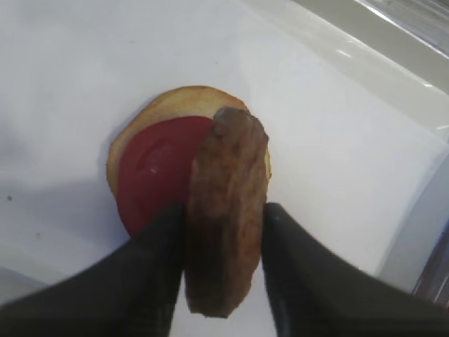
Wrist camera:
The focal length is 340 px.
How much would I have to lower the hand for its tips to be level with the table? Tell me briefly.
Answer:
The drop is 9.9 cm.
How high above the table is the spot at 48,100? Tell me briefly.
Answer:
Its height is 0.0 cm.
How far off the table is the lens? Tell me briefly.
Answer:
The camera is at 21.8 cm.
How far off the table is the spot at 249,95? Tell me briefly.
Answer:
Its height is 0.0 cm.
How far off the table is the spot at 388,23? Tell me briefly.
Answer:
It's 2.3 cm up.
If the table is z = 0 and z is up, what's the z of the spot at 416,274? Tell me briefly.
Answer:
Its height is 1.9 cm.
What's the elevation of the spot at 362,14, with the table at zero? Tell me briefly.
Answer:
Its height is 1.8 cm.
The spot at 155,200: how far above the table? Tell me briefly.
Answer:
Its height is 2.8 cm.
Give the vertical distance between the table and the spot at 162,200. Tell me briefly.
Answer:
It's 2.8 cm up.
